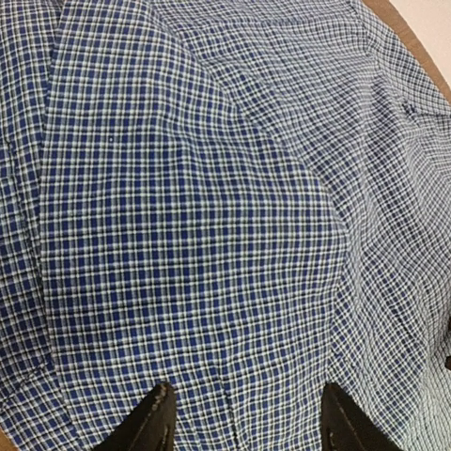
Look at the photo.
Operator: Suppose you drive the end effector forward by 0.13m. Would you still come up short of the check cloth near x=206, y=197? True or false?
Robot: False
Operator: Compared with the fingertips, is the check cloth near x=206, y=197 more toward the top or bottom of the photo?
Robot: Top
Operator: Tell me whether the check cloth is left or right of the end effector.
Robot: Left
